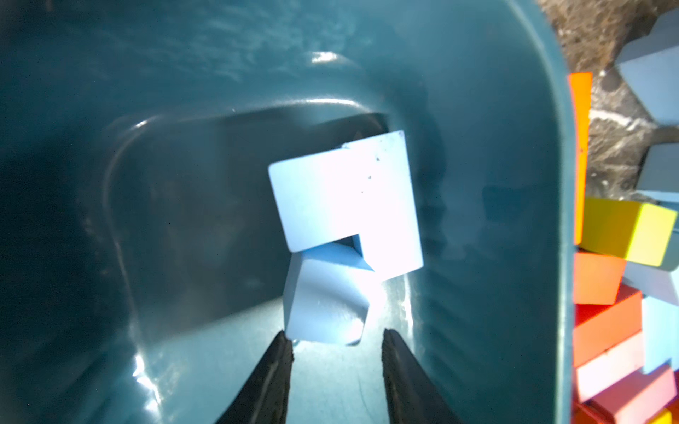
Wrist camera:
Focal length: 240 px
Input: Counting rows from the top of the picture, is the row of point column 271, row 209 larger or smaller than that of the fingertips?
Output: The row number is smaller for point column 271, row 209.
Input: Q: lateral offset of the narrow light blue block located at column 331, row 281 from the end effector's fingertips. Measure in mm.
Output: Around 1 mm to the left.
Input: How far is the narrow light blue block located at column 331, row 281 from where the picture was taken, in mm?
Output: It's about 86 mm away.
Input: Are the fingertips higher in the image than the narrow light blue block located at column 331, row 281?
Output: No.
